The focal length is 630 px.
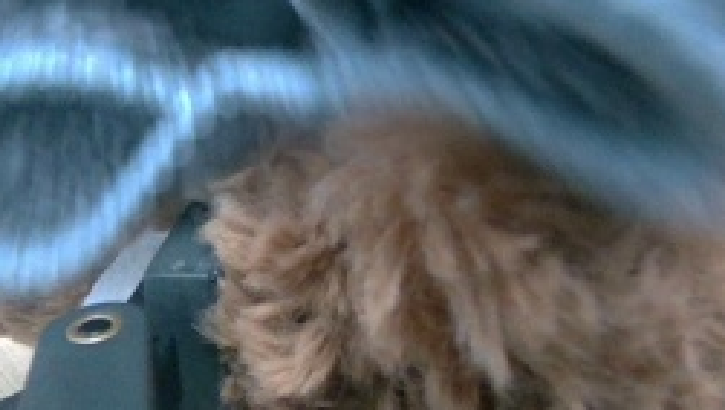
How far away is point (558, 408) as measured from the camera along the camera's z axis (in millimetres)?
64

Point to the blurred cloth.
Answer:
(558, 18)

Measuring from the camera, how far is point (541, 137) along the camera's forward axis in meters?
0.07

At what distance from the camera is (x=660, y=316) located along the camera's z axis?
6.3cm

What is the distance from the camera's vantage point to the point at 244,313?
7.3 centimetres

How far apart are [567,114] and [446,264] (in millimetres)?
21

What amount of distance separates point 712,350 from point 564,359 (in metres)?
0.01

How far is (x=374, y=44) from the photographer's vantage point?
71 millimetres

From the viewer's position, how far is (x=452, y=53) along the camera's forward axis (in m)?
0.07

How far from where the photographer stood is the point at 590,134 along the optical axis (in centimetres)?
6.8

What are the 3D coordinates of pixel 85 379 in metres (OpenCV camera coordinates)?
(-0.027, 0.017, 0.061)

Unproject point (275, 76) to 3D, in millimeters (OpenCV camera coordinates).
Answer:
(-11, -16, 78)

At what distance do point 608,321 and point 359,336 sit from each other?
0.03 meters

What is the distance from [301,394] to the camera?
70 millimetres
